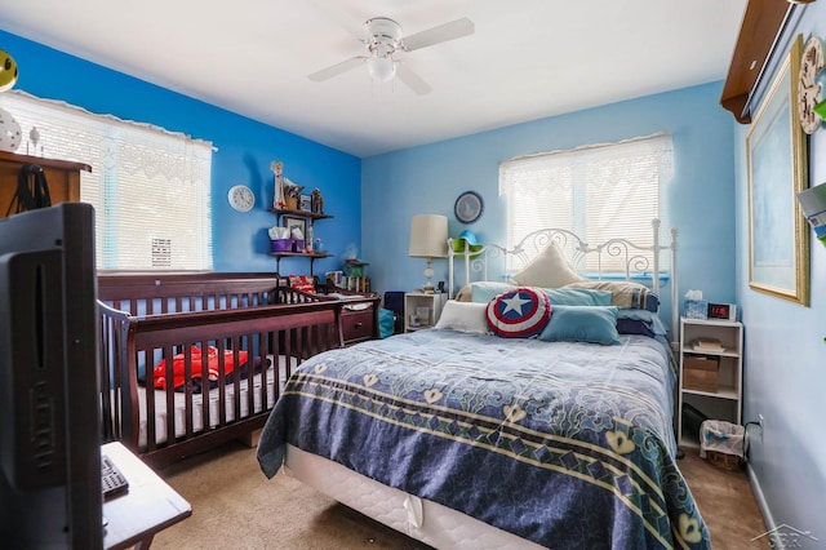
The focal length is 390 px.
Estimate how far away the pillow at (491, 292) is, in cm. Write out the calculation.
Edges: (471, 286), (515, 286)
Physical size ≈ 36.0 cm
Size in the image = 515 - 471 = 44 px
Depth = focal length * physical size / size in the image = 390 * 36.0 / 44 = 319.1 cm
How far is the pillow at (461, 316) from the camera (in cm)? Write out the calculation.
Edges: (435, 324), (487, 330)
Physical size ≈ 37.5 cm
Size in the image = sqrt((487 - 435)^2 + (330 - 324)^2) = 52 px
Depth = focal length * physical size / size in the image = 390 * 37.5 / 52 = 281.2 cm
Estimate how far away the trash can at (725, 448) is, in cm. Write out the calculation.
Edges: (724, 420), (724, 469)
Physical size ≈ 28.2 cm
Size in the image = 469 - 420 = 49 px
Depth = focal length * physical size / size in the image = 390 * 28.2 / 49 = 224.4 cm
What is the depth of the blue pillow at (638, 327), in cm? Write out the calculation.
Edges: (616, 326), (652, 329)
Physical size ≈ 23.9 cm
Size in the image = sqrt((652 - 616)^2 + (329 - 326)^2) = 36 px
Depth = focal length * physical size / size in the image = 390 * 23.9 / 36 = 258.9 cm
